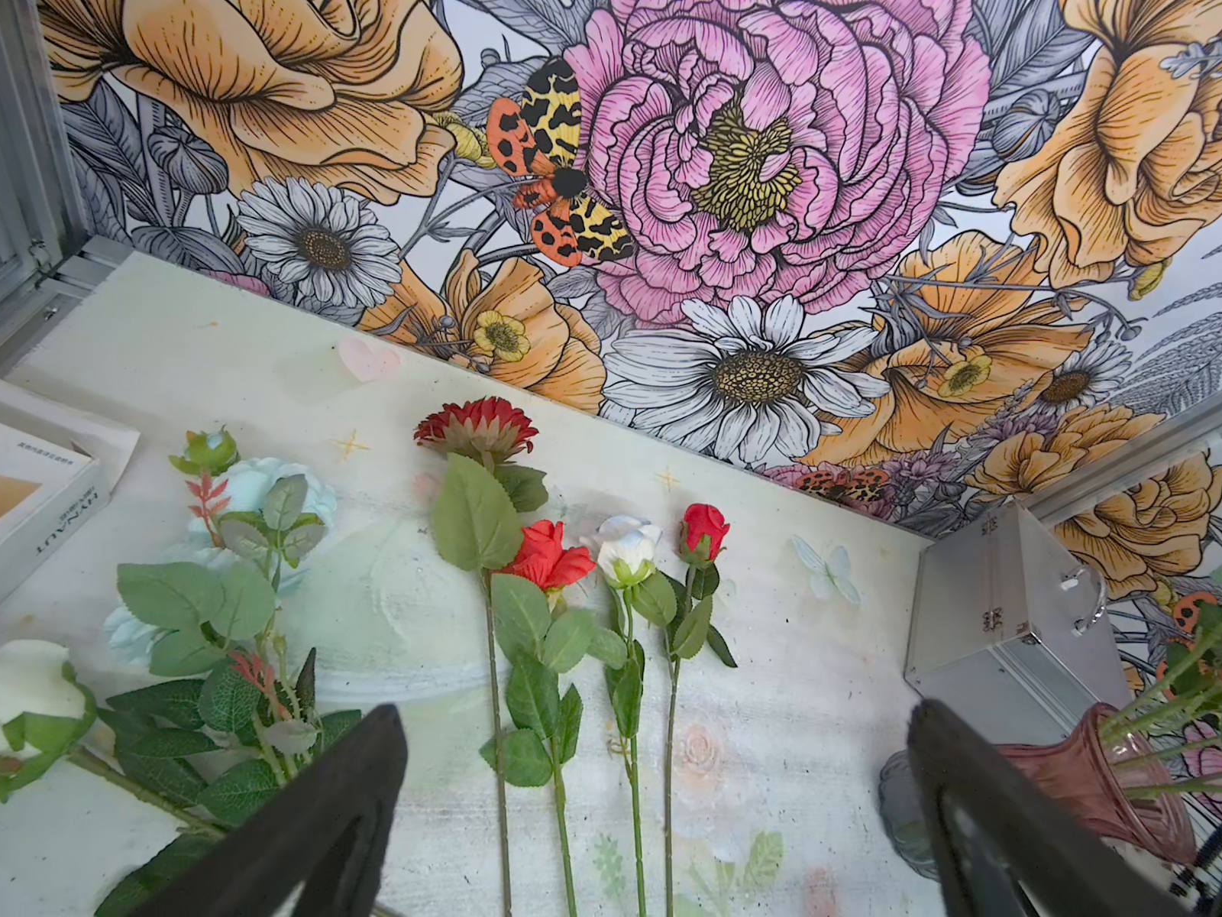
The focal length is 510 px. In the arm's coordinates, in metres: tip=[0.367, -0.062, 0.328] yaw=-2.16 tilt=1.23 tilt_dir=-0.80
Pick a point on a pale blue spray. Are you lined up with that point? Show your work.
Pale blue spray: pixel (257, 494)
Spot straight below the gripper: (388, 857)
Gap right in the picture ≈ -0.139 m
Gap up in the picture ≈ 0.165 m
Picture right, in the arm's axes = (cos(yaw), sin(yaw)) = (cos(-2.16), sin(-2.16)) = (-0.556, -0.831)
Picture up, in the arm's axes = (-sin(yaw), cos(yaw)) = (0.831, -0.556)
Move = gap right × picture right + gap up × picture up = -0.139 × (-0.556, -0.831) + 0.165 × (0.831, -0.556) = (0.214, 0.024) m
Goal = tip + move = (0.367, -0.062) + (0.214, 0.024) = (0.581, -0.038) m
Length of the move = √(0.214² + 0.024²) = 0.215 m
Lined up (within 0.02 m)? 0.215 ≥ 0.02, so no
